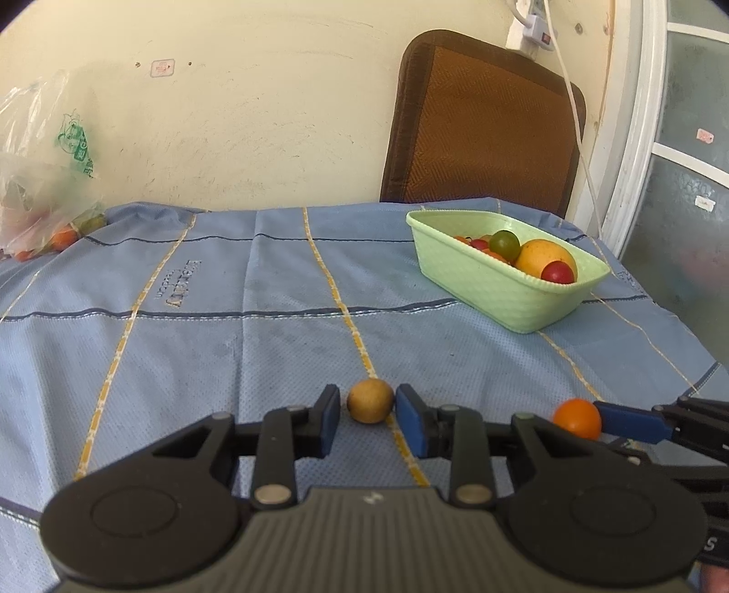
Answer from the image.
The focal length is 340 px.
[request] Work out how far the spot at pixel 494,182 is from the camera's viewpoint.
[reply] 49.4 cm
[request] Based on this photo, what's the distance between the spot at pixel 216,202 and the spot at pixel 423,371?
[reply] 38.0 cm
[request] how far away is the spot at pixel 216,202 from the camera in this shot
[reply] 41.8 cm
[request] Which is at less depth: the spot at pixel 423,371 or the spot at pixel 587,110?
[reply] the spot at pixel 423,371
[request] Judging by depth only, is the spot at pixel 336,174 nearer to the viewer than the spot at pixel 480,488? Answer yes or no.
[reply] no
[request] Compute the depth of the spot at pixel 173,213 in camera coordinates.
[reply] 38.4 cm
